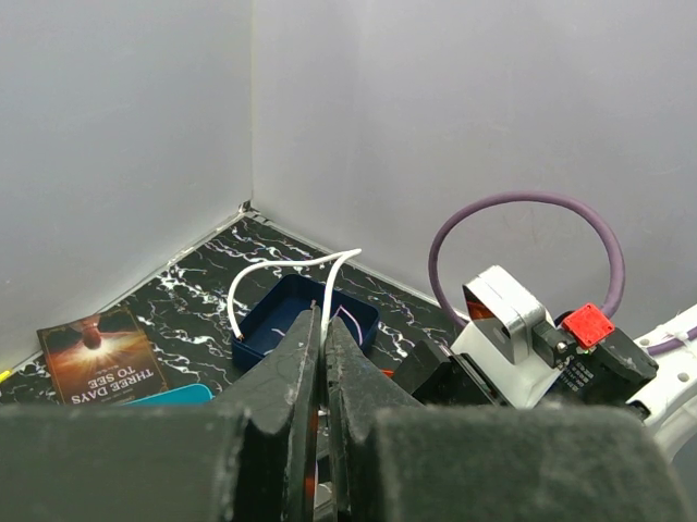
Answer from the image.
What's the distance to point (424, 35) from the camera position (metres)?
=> 0.703 metres
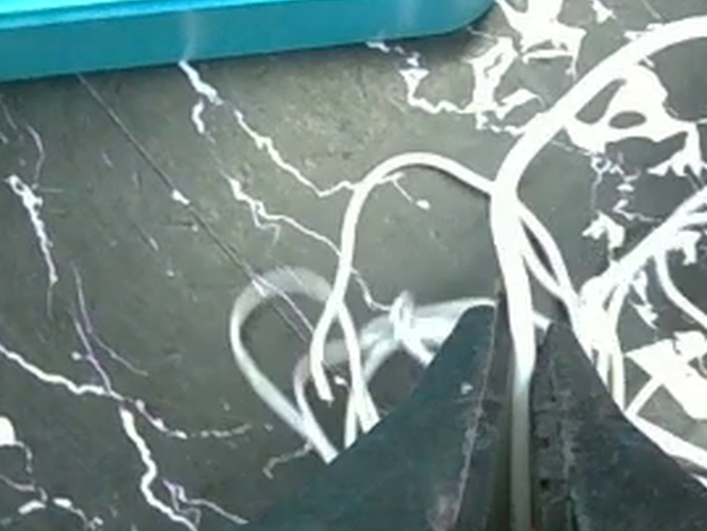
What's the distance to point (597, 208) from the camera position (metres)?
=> 0.283 metres
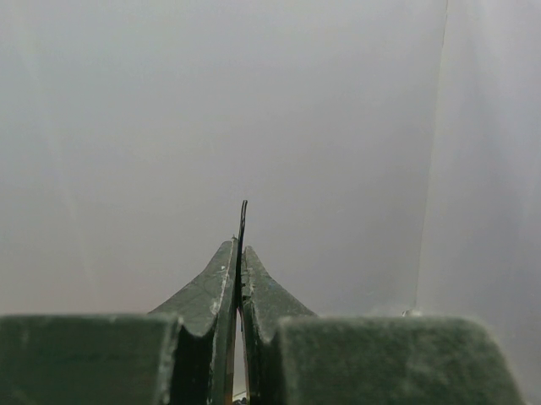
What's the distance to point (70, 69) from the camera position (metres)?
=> 0.525 metres
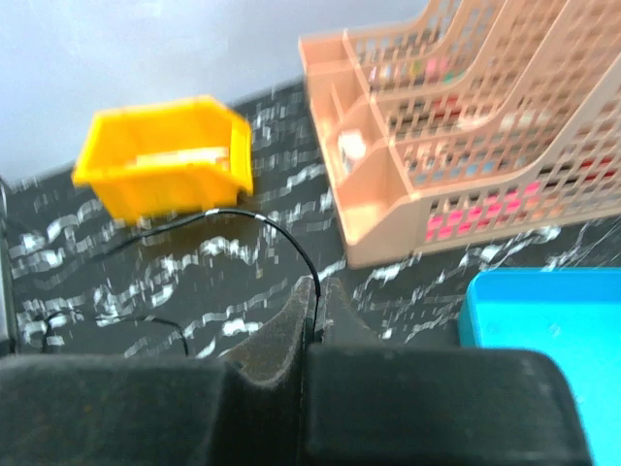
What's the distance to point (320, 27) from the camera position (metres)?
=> 0.683 metres
